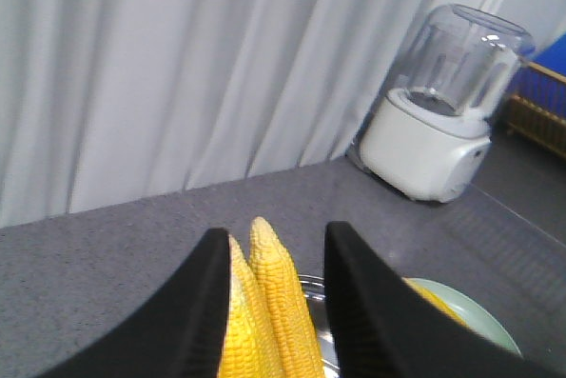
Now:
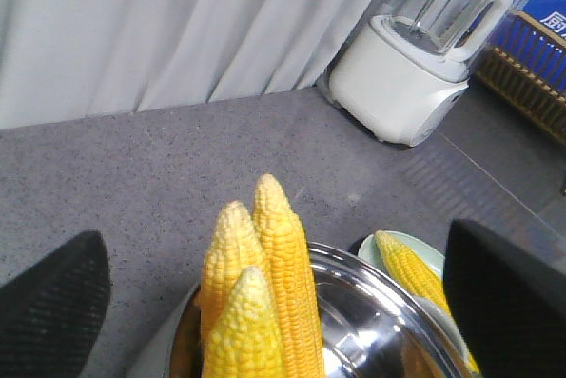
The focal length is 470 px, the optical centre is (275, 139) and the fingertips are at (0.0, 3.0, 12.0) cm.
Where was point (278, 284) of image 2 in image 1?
[272, 303]
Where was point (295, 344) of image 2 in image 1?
[292, 355]
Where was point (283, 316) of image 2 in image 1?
[279, 331]
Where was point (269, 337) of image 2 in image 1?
[244, 325]
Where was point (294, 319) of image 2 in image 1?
[288, 333]
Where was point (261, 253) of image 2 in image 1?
[248, 273]
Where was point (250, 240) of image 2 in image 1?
[238, 262]
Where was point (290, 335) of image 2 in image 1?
[287, 348]
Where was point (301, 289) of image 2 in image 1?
[292, 308]
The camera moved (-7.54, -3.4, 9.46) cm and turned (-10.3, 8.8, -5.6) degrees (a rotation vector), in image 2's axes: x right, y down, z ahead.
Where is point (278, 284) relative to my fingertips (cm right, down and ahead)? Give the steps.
In image 1: (272, 303)
Lens distortion: small
With the camera's turn undone = (272, 303) rotated by (10.3, -8.8, 5.6) degrees = (189, 210)
Shift in x = 189 - 278 = -89 px
Pixels from centre = 189 - 275 = -86 px
Depth = (focal length * move right - pixels from centre * move ahead) / shift = (470 * (-7.54) - (-86) * 9.46) / (-89) = (-3543.8 - (-813.56)) / (-89) = -2730.24 / (-89) = 30.7 cm
Right of the camera = (x - centre x) * depth / focal length = (278 - 275) * 30.7 / 470 = 0.2 cm
Down from the camera = (y - centre y) * depth / focal length = (284 - 139) * 30.7 / 470 = 9.5 cm
From the fingertips = (right, down, depth) - fingertips = (0.2, 9.5, 30.7) - (0.0, 3.0, 12.0) = (0.2, 6.5, 18.7) cm
Between the fingers? no
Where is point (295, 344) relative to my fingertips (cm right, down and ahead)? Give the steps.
In image 1: (292, 355)
Lens distortion: small
With the camera's turn undone = (292, 355) rotated by (10.3, -8.8, 5.6) degrees = (205, 258)
Shift in x = 205 - 295 = -90 px
Pixels from centre = 205 - 275 = -70 px
Depth = (focal length * move right - pixels from centre * move ahead) / shift = (470 * (-7.54) - (-70) * 9.46) / (-90) = (-3543.8 - (-662.2)) / (-90) = -2881.6 / (-90) = 32.0 cm
Right of the camera: about 1.3 cm
Down from the camera: about 13.8 cm
From the fingertips = (right, down, depth) - fingertips = (1.3, 13.8, 32.0) - (0.0, 3.0, 12.0) = (1.3, 10.8, 20.0) cm
Between the fingers? no
